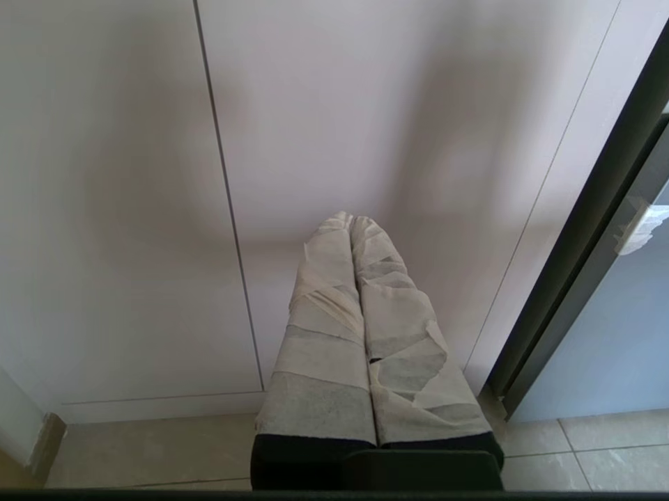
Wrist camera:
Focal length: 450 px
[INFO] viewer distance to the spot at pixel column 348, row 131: 22.7in
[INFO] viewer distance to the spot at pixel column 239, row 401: 39.4in
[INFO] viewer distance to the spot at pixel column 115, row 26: 17.7in
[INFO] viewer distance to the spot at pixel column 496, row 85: 22.2in
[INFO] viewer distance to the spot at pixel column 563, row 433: 43.1in
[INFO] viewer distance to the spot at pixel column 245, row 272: 28.6in
